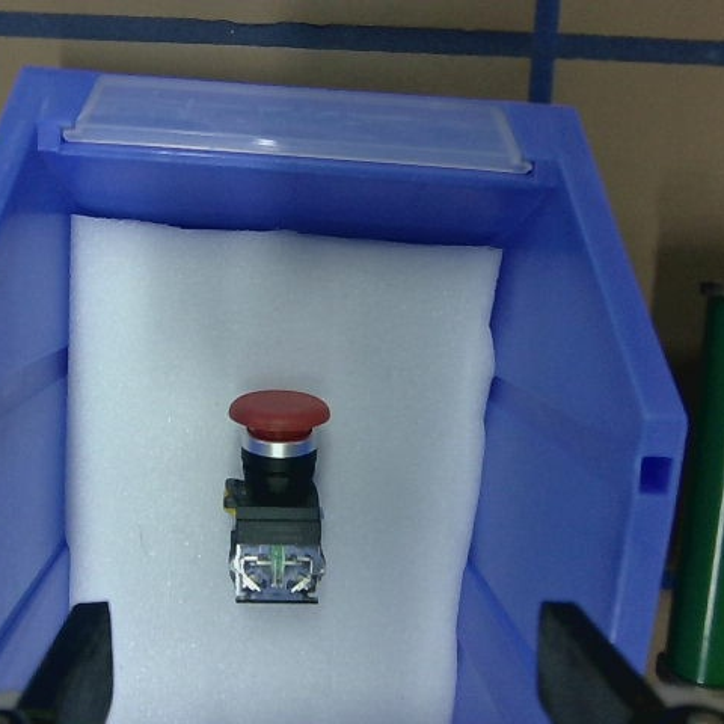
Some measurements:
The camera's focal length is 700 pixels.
Is the red button higher or lower than the gripper's aim point in the wrist camera, and by what distance? Tell me briefly.
Answer: Approximately 1 in up.
does the gripper need to shift left to line up with the red button
Answer: Yes
What's the remaining forward stroke to the red button? Tell me briefly.
Answer: Estimated 4 in.
